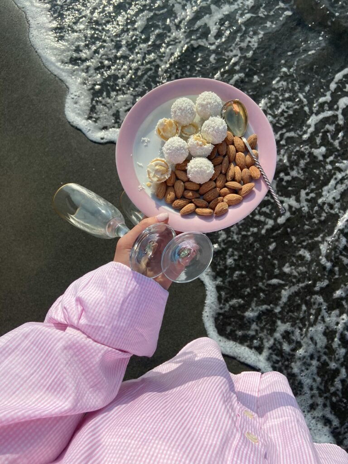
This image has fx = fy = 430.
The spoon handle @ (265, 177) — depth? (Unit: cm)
Close to 49.1 cm.

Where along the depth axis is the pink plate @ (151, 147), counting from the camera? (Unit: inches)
Depth: 20.0 in.

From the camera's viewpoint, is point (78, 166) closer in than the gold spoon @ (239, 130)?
nope

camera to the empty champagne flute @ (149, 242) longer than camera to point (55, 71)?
nope

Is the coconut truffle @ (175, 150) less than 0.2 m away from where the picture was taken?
nope

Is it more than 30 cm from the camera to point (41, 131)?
yep

